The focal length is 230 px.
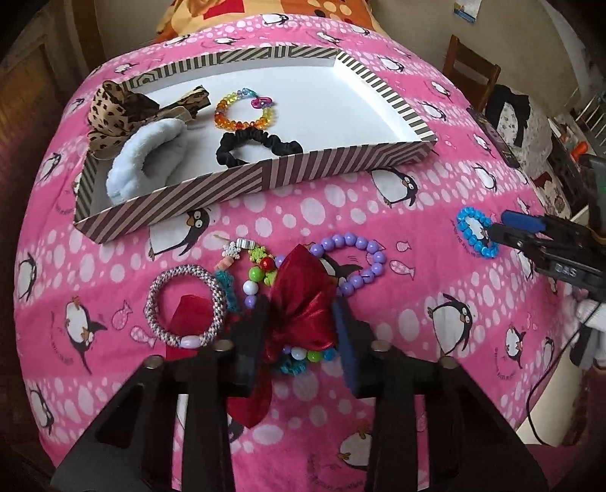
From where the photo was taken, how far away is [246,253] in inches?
6.07

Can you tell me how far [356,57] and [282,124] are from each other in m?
0.269

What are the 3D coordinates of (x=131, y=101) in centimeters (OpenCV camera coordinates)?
(-16.5, -14.4, 14.9)

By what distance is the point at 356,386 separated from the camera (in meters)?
0.065

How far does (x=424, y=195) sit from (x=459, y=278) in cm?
8.8

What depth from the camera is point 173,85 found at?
0.725 ft

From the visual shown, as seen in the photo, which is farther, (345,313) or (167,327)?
(167,327)

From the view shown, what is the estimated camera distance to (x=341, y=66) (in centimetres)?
27.1

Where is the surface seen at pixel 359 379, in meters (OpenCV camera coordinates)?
(0.020, 0.043, 0.066)

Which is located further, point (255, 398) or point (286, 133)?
point (286, 133)

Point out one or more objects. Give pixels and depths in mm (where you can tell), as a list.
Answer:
- striped box (242, 186): 156 mm
- red bow (303, 307): 115 mm
- fluffy white band (144, 159)
- woven bracelet (186, 307)
- wooden chair (472, 76)
- purple bead bracelet (354, 262)

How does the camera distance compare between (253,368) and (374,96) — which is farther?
(374,96)

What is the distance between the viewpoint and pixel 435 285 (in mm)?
167

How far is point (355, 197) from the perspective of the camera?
0.616 ft

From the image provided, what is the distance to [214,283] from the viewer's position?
130mm

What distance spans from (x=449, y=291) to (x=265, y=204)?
0.554ft

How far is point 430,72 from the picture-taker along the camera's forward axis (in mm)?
347

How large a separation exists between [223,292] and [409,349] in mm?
134
